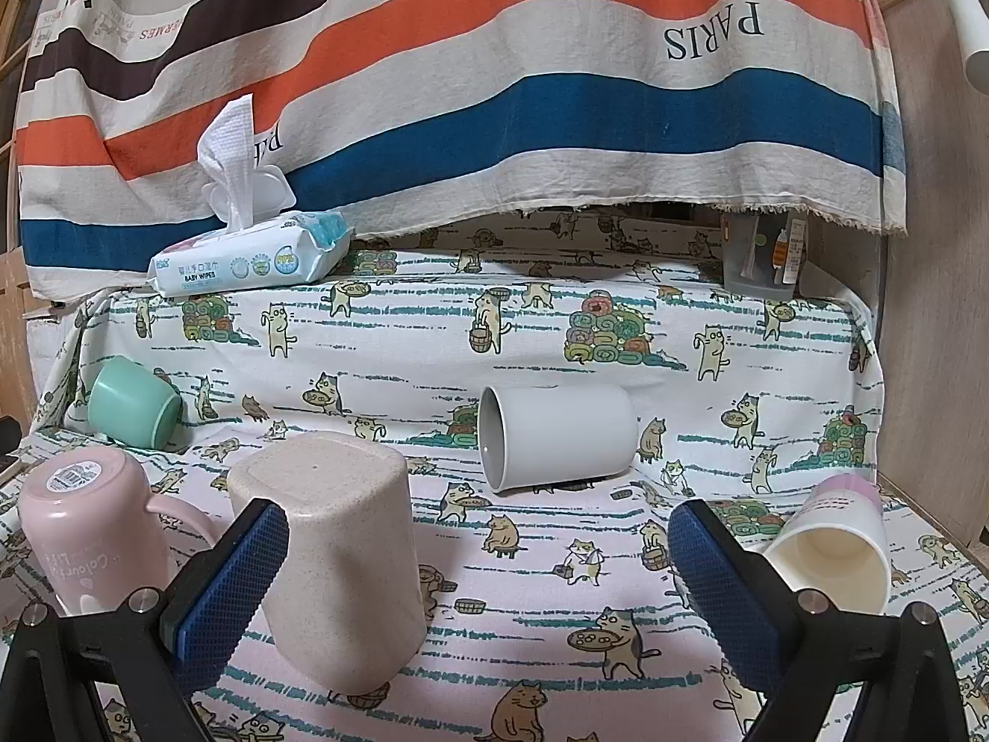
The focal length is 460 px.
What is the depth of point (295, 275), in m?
0.399
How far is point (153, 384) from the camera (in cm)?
41.2
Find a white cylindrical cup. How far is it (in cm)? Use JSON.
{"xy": [558, 437], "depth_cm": 32.4}
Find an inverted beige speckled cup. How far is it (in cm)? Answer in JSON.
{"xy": [337, 552], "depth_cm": 14.9}
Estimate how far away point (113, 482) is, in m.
0.167
